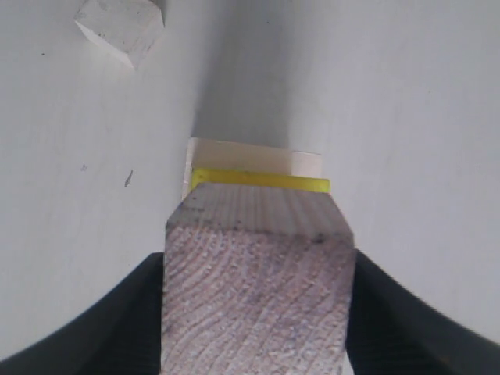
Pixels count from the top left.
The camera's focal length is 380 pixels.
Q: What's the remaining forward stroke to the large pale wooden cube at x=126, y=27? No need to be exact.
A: 17 centimetres along the approach axis.
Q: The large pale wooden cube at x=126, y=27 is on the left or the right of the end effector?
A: Hmm, left.
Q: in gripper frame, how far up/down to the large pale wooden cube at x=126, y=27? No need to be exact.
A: The gripper should go 7 centimetres up.
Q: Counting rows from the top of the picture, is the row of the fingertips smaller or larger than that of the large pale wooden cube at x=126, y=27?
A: The row number is larger for the fingertips.
